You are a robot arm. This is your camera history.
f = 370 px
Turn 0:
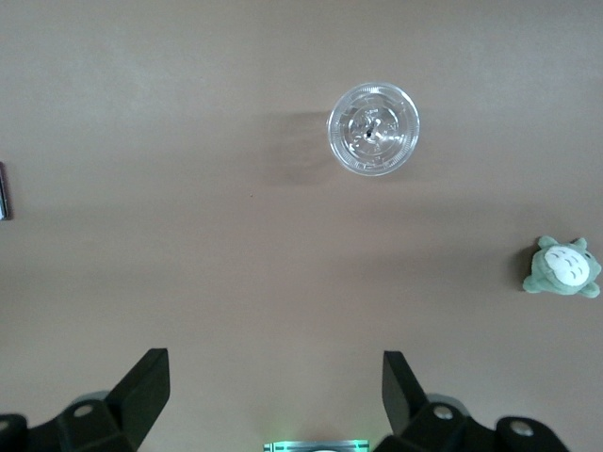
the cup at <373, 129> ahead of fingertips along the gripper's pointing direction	245 mm.
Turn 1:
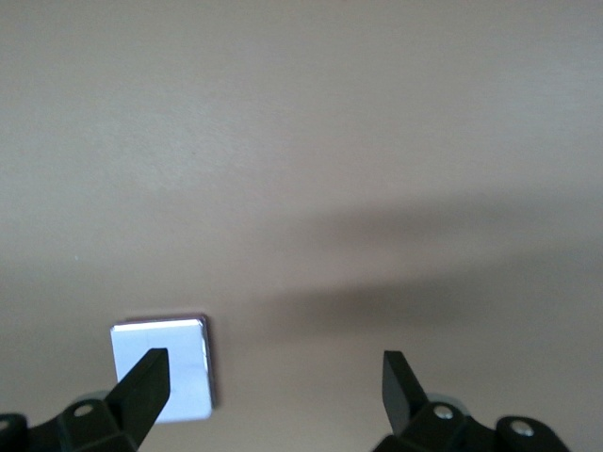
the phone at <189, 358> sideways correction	79 mm left.
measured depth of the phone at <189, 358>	288 mm.
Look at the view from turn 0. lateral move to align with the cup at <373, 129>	88 mm right.
